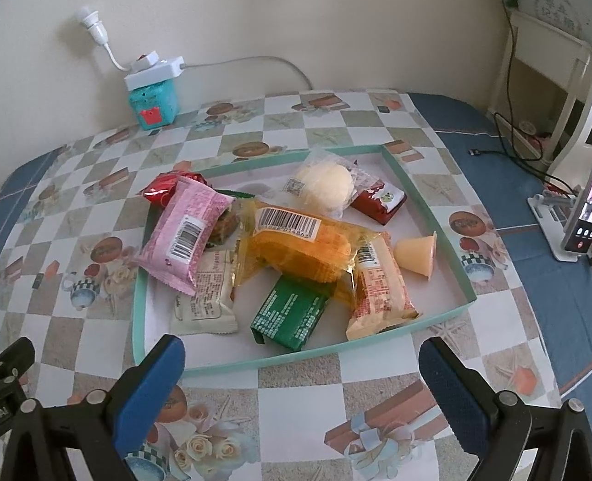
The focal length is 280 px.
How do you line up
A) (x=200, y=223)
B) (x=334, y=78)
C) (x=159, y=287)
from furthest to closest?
(x=334, y=78) > (x=159, y=287) > (x=200, y=223)

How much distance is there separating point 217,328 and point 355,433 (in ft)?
0.461

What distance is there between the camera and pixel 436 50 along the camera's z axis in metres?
0.440

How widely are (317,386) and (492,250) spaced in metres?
0.243

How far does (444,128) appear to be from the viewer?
42.7 centimetres

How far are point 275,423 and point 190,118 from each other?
511 millimetres

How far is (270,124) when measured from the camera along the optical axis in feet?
1.428

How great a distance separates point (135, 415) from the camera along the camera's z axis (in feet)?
0.201

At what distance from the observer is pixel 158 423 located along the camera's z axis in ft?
0.577

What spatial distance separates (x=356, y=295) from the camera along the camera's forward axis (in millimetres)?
205

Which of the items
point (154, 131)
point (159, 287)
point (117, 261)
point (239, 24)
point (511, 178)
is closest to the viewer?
point (159, 287)

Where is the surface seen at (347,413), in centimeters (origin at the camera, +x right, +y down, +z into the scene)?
(3.9, 13.0, 18.2)

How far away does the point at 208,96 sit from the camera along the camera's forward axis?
0.507 m

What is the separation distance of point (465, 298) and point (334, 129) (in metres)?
0.315

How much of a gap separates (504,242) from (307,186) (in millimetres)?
247

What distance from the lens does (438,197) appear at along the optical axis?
0.320m

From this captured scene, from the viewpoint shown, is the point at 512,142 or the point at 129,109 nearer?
the point at 512,142

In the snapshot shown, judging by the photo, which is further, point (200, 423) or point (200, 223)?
point (200, 223)

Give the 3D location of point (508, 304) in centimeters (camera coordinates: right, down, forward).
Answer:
(22.0, 6.3, 22.6)

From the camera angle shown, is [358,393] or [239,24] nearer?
[358,393]

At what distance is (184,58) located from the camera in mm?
429

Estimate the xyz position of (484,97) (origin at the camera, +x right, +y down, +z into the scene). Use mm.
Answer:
(459, -358, 513)

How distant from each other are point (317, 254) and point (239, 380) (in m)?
0.119
